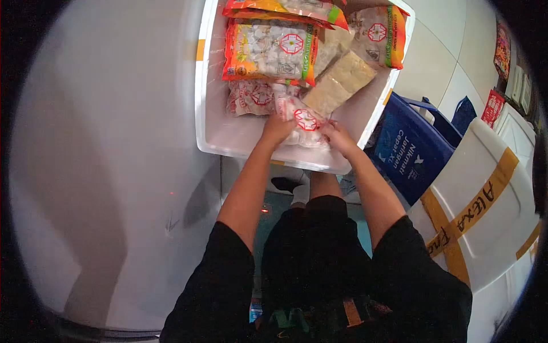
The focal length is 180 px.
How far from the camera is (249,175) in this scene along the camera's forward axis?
0.333 m

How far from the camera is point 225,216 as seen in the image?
0.305m

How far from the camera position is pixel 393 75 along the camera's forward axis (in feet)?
0.903

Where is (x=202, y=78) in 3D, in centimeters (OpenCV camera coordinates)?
(-15.3, -19.7, 29.7)

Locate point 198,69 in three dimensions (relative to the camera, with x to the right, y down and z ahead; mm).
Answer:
(-162, -215, 287)

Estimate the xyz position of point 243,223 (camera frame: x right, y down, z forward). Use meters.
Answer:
(-0.062, 0.090, 0.311)

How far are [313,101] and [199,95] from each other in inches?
11.60

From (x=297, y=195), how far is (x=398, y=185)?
19.29 inches

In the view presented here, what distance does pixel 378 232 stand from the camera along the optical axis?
28.8 centimetres

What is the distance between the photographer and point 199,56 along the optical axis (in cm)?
26.8

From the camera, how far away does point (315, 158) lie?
0.477 metres

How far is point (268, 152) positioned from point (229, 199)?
12.3 cm

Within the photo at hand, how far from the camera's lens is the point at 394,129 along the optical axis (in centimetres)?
54.9

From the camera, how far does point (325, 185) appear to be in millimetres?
583

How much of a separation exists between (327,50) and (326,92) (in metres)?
0.113

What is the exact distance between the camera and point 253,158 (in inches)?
13.58
